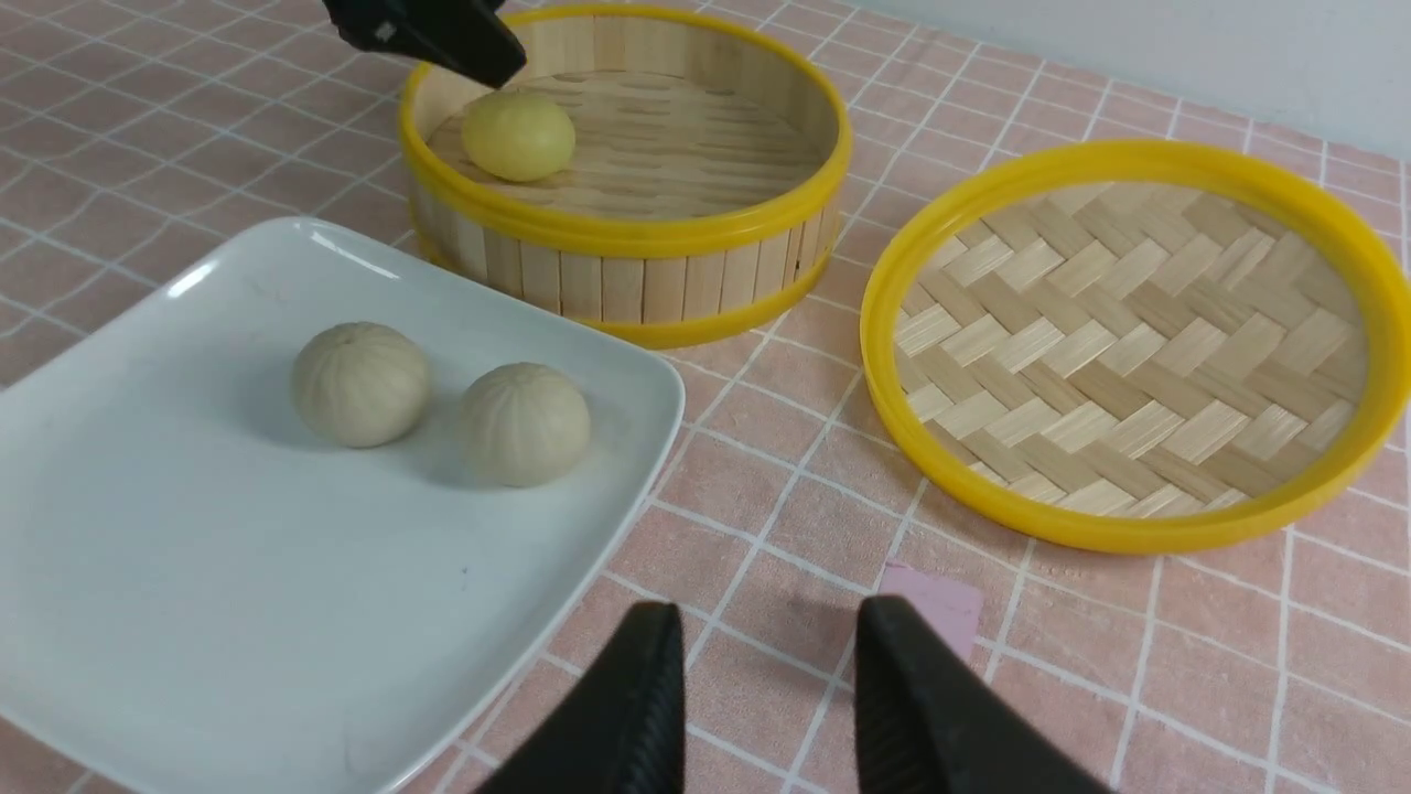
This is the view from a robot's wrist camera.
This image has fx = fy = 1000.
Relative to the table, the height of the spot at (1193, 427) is one inch.
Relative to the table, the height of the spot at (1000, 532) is zero inches.
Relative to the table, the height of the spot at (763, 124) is one inch.
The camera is twelve inches above the table.
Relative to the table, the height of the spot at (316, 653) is zero inches.
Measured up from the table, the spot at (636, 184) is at one inch.
